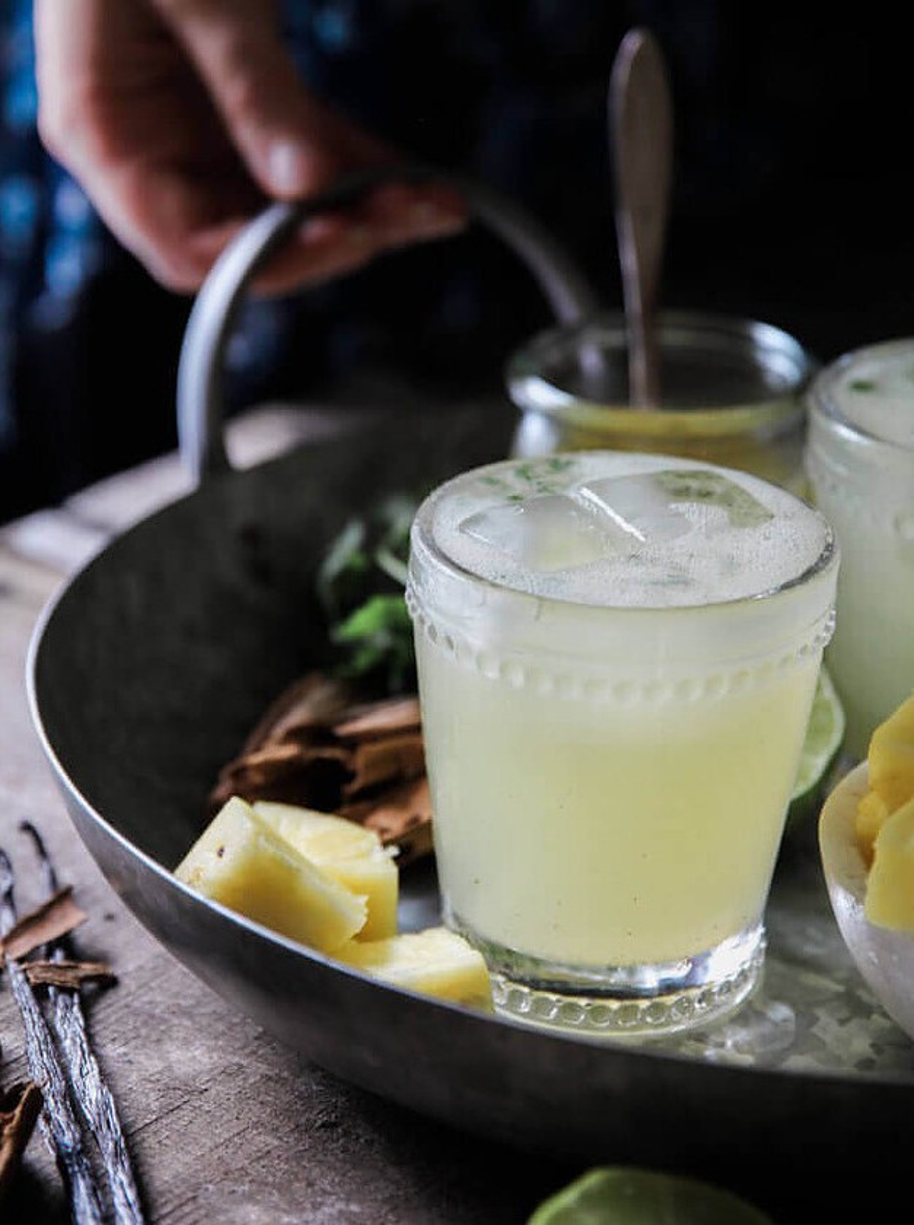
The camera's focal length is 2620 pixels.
Question: How long would a straight line from pixel (843, 451) to the glass tumbler at (617, 722) be?
Answer: About 10.5 cm

Question: The glass tumbler at (617, 722) or the tray handle at (274, 232): which one is nearer the camera?
Answer: The glass tumbler

Question: Which one is farther, camera-wise: the pineapple chunk at (270, 880) or the spoon in jar?
Answer: The spoon in jar

Question: As seen in the photo, which lies farther from the camera: pixel (404, 433) or the lime wedge at (817, 748)?
Answer: Pixel (404, 433)

Question: What distance separates the lime wedge at (817, 748) from the spoon in jar at (642, 196)?
Answer: About 15.8 cm

Question: Kindly provide the distance between the pineapple chunk at (270, 880) and the tray handle at (274, 232).
Answer: About 21.2 cm

